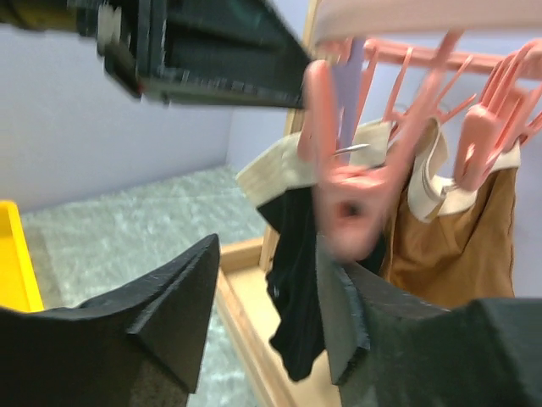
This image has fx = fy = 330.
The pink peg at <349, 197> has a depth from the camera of 11cm.
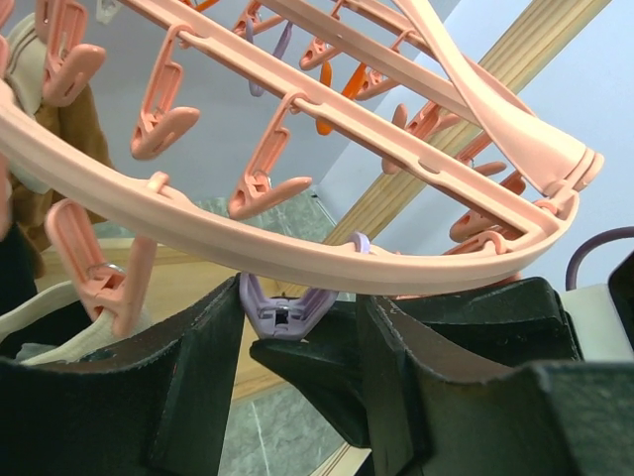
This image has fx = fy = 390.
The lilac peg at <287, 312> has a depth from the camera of 15cm.
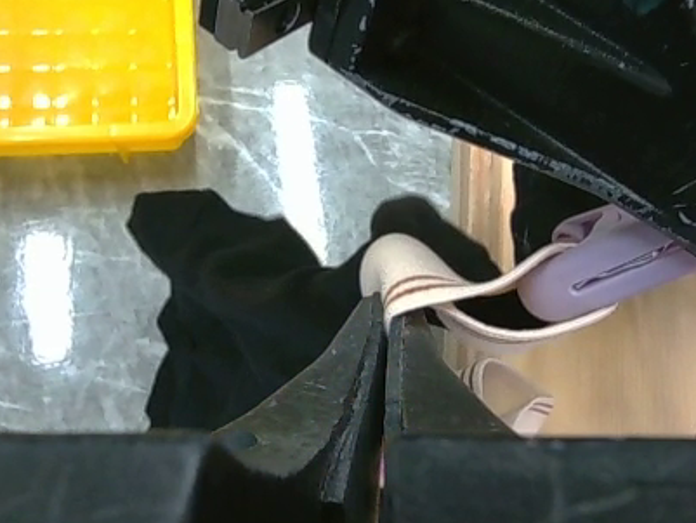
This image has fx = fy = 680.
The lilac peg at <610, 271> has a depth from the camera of 14cm.
